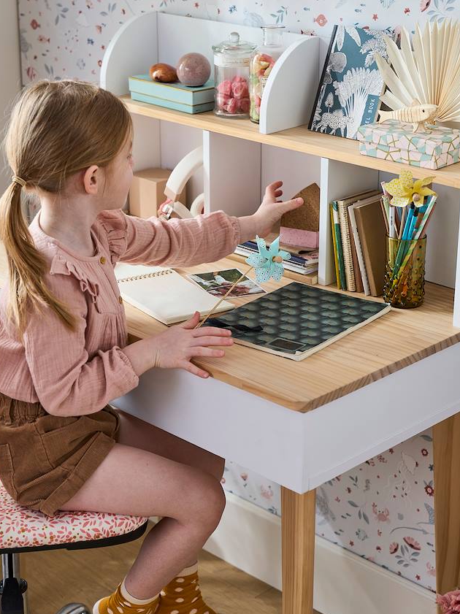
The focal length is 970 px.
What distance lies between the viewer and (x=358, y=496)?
2123 millimetres

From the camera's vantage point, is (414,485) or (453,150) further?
(414,485)

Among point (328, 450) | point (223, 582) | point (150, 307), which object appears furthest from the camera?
point (223, 582)

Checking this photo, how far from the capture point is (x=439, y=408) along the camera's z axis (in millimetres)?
1658

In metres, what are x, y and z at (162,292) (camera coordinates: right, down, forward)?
(-0.13, -0.03, 1.81)

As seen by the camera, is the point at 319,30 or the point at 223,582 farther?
the point at 223,582

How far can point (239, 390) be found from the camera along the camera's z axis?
4.89 ft

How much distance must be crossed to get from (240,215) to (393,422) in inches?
26.8

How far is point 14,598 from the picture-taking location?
1634mm

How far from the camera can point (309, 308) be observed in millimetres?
1710

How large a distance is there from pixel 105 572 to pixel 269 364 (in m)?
1.06

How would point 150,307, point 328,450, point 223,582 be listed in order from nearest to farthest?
point 328,450
point 150,307
point 223,582

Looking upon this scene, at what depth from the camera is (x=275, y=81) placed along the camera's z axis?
71.3 inches

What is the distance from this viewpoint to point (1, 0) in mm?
2530

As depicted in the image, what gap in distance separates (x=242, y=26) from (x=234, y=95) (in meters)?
0.18

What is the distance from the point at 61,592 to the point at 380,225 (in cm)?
116

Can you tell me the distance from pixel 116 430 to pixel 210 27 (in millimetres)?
900

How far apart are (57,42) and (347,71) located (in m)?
0.97

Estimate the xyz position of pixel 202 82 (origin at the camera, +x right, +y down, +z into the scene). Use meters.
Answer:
(-0.06, -0.46, 2.00)

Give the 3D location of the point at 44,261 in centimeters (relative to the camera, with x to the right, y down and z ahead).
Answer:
(-29, -7, 153)

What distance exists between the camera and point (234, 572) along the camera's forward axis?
2.37 meters

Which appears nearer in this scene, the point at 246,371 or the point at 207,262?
the point at 246,371

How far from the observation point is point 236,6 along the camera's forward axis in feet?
6.70
